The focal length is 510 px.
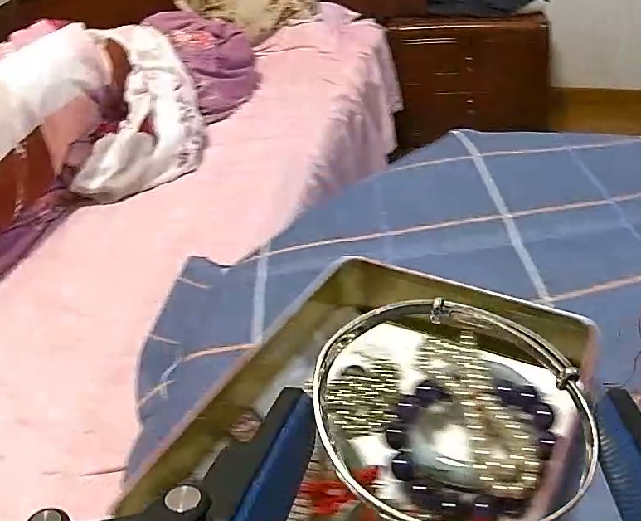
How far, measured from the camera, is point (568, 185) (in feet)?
1.26

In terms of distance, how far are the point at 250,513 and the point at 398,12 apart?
1.77 metres

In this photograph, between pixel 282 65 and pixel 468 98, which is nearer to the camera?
pixel 282 65

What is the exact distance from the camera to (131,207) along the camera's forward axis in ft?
2.73

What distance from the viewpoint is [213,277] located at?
58.9 centimetres

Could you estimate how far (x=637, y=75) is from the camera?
174.4cm

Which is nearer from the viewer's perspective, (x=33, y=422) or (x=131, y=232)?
(x=33, y=422)

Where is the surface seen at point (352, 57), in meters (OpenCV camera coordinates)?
(0.068, -0.551, 1.322)

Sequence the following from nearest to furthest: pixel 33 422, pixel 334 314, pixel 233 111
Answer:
pixel 334 314, pixel 33 422, pixel 233 111

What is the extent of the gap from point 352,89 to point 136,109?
51.3cm

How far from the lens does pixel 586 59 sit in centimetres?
176.8

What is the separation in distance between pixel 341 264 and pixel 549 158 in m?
0.25

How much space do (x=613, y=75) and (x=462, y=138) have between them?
1.80 metres

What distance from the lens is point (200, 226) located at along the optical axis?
74.0 cm

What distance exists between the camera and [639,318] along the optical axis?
10.56 inches

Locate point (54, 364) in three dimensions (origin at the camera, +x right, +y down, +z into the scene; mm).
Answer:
(-334, 121, 558)

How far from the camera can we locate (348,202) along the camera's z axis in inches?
16.33

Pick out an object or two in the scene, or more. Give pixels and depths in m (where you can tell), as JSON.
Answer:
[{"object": "dark bead bracelet", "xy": [470, 455]}, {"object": "open tin box", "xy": [251, 365], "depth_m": 0.245}, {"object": "blue checked table", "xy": [528, 206], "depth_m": 0.371}]
